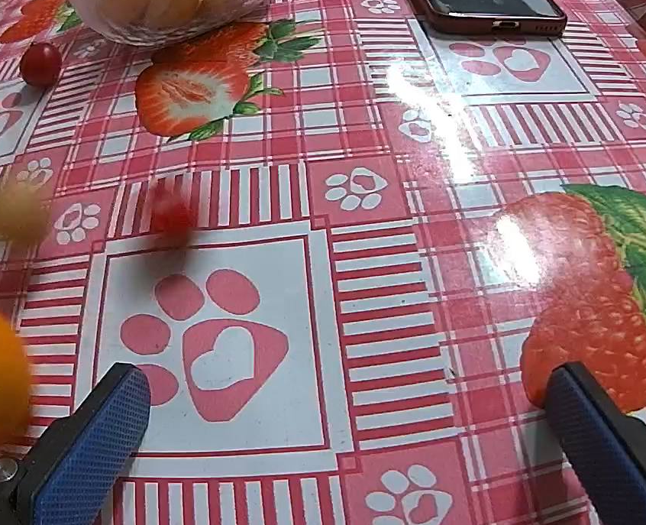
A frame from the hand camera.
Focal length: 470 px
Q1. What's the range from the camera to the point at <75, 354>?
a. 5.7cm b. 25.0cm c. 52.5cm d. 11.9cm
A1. d.

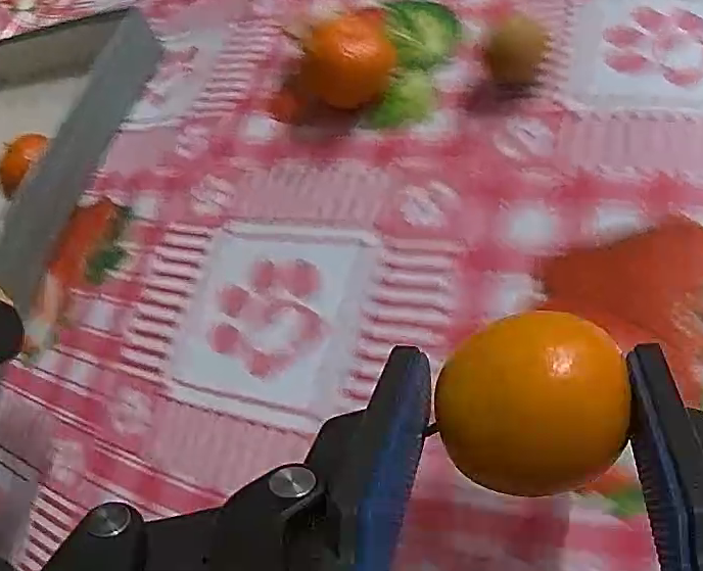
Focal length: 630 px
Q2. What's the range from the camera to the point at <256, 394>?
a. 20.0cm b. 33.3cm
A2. a.

